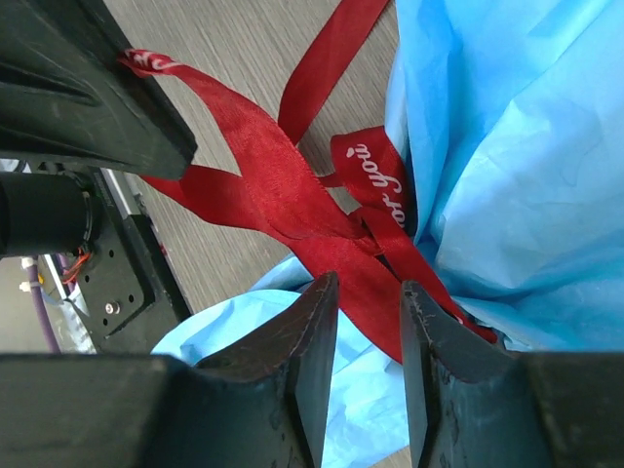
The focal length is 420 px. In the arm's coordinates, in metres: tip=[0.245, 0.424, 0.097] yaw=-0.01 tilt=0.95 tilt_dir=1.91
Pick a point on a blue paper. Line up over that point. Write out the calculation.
Blue paper: pixel (587, 112)
Where the gripper would land: (378, 280)
Offset right in the picture ≈ 0.070 m
Offset up in the picture ≈ 0.049 m
Picture right, in the arm's axes = (cos(yaw), sin(yaw)) = (cos(-0.01), sin(-0.01)) = (1.000, -0.010)
Picture up, in the arm's axes = (-sin(yaw), cos(yaw)) = (0.010, 1.000)
Move = offset right × picture right + offset up × picture up = 0.070 × (1.000, -0.010) + 0.049 × (0.010, 1.000) = (0.070, 0.048) m
Target = tip + move = (0.245, 0.424) + (0.070, 0.048) = (0.315, 0.472) m
Length of the move = √(0.070² + 0.048²) = 0.085 m
Lined up already (within 0.02 m)? 0.085 ≥ 0.02, so no
